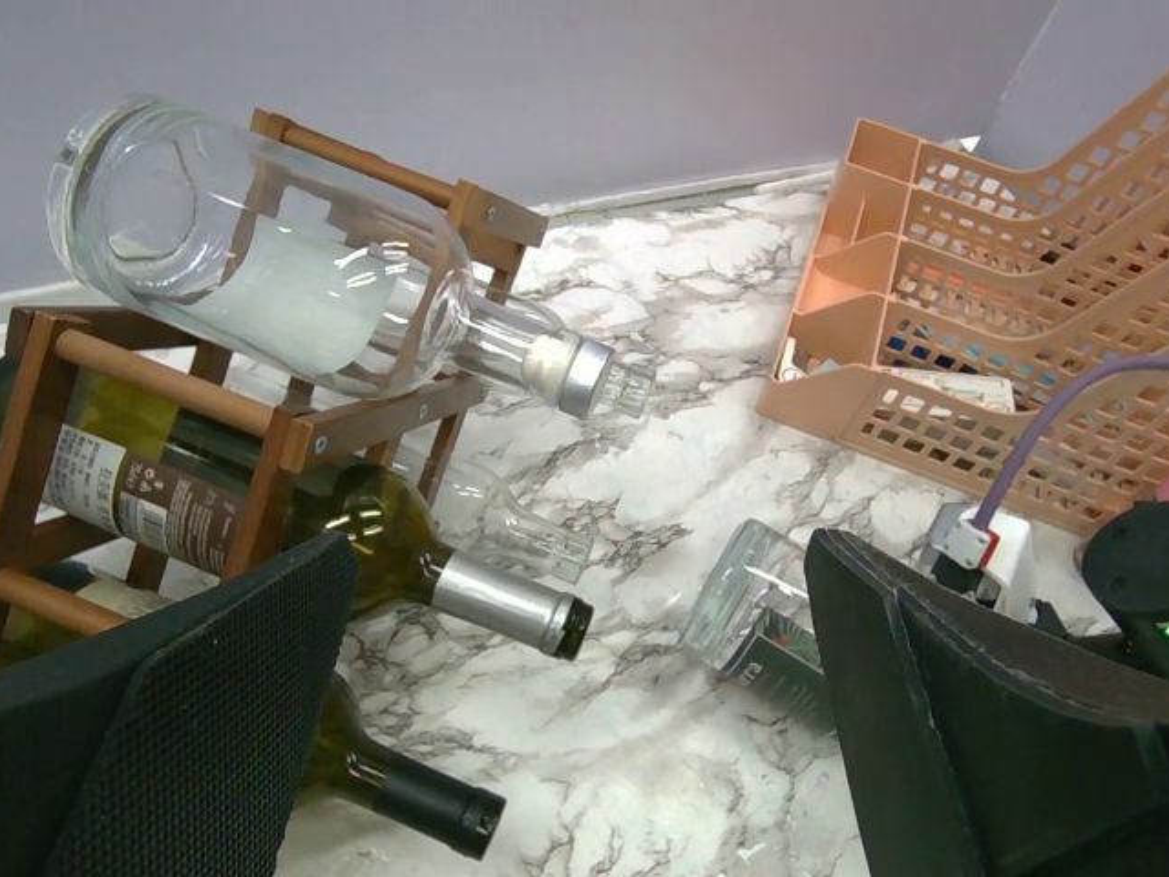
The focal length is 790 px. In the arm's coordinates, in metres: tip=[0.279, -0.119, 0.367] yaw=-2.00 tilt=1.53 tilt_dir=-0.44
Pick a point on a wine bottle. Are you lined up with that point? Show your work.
Wine bottle: pixel (360, 771)
Spot straight below the gripper: (498, 875)
Gap right in the picture ≈ -0.070 m
Gap up in the picture ≈ 0.027 m
Picture right, in the arm's axes = (cos(yaw), sin(yaw)) = (cos(-2.00), sin(-2.00)) = (-0.416, -0.909)
Picture up, in the arm's axes = (-sin(yaw), cos(yaw)) = (0.909, -0.416)
Move = gap right × picture right + gap up × picture up = -0.070 × (-0.416, -0.909) + 0.027 × (0.909, -0.416) = (0.054, 0.052) m
New position = tip + move = (0.279, -0.119) + (0.054, 0.052) = (0.333, -0.067) m
Length of the move = √(0.054² + 0.052²) = 0.075 m
Lined up (within 0.02 m)? 0.075 ≥ 0.02, so no
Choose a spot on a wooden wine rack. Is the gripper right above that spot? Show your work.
Wooden wine rack: pixel (64, 338)
Spot straight below the gripper: (498, 875)
Gap right in the picture ≈ -0.193 m
Gap up in the picture ≈ 0.148 m
Picture right, in the arm's axes = (cos(yaw), sin(yaw)) = (cos(-2.00), sin(-2.00)) = (-0.416, -0.909)
Picture up, in the arm's axes = (-sin(yaw), cos(yaw)) = (0.909, -0.416)
Move = gap right × picture right + gap up × picture up = -0.193 × (-0.416, -0.909) + 0.148 × (0.909, -0.416) = (0.215, 0.114) m
New position = tip + move = (0.279, -0.119) + (0.215, 0.114) = (0.494, -0.005) m
Length of the move = √(0.215² + 0.114²) = 0.243 m
Lined up (within 0.02 m)? 0.243 ≥ 0.02, so no
